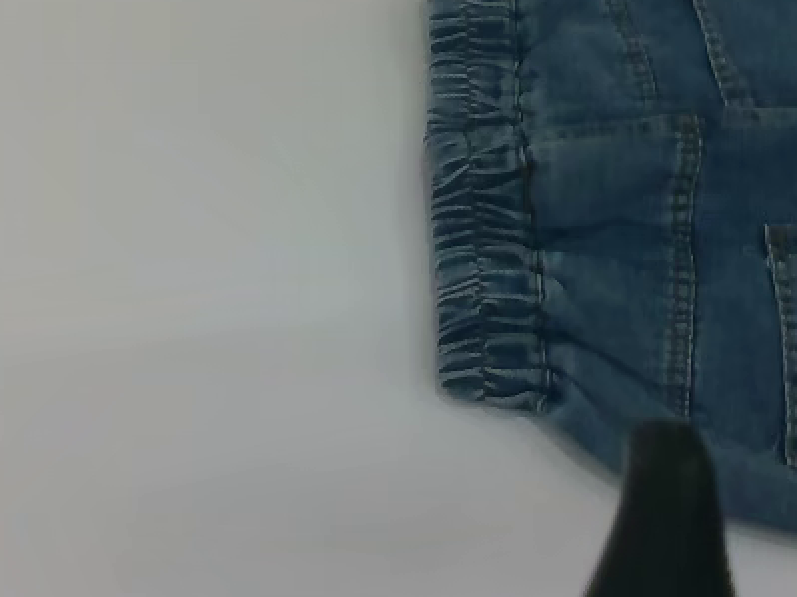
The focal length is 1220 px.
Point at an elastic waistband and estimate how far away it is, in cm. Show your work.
Pixel: (482, 214)
Edges: (433, 181), (527, 175)
Apparent size = sqrt((527 - 433)^2 + (181 - 175)^2) = 94 px
Physical size: about 4.0 cm
Distance from the camera = focal length * physical size / apparent size = 1220 * 4.0 / 94 = 51.9 cm
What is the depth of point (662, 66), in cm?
56.2
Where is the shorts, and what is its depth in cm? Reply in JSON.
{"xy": [792, 154], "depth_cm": 53.1}
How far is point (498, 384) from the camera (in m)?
0.471
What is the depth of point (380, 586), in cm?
43.5
